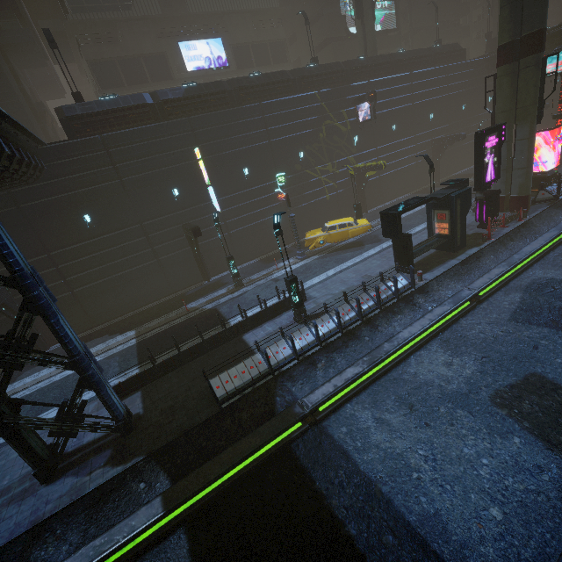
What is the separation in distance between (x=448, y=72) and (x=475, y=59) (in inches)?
205

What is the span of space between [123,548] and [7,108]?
36749mm

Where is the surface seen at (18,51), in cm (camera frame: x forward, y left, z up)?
(2903, 2717, 2372)

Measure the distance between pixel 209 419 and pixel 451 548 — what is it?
7621mm

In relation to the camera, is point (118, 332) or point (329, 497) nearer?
point (329, 497)

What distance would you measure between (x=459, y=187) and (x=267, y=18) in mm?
37286

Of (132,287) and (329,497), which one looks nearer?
(329,497)

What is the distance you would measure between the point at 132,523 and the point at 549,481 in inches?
435

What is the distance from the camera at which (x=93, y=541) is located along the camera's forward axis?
777cm

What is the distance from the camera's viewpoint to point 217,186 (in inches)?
894

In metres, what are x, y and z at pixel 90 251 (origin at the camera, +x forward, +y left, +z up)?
(19.52, 13.20, 2.04)

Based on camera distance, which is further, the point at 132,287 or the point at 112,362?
the point at 132,287

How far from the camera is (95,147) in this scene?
18.3 metres

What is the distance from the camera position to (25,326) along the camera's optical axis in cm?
879

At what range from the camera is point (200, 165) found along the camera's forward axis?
69.3 ft

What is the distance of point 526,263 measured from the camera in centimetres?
1532

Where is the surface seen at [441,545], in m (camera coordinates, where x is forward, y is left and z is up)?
(6.44, -3.67, -6.07)

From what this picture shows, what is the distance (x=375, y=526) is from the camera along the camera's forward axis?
7059 mm

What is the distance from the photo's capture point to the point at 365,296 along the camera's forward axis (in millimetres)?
13695

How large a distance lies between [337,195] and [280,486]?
1007 inches

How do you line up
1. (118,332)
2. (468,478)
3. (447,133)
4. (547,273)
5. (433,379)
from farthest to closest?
(447,133) > (118,332) > (547,273) > (433,379) > (468,478)

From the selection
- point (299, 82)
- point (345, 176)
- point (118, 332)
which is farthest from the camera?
point (345, 176)

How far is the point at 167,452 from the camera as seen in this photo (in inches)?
379
